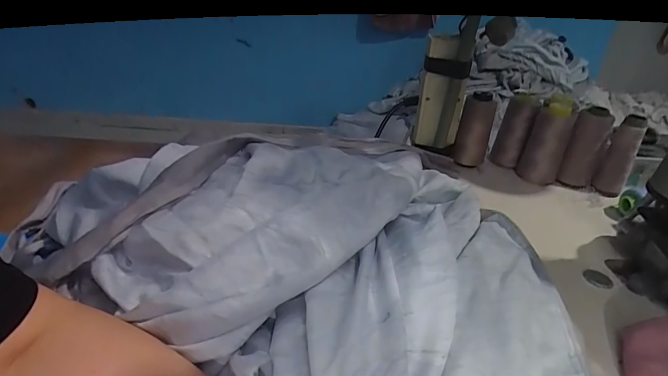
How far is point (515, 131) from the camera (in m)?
0.591
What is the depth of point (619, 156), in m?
0.522
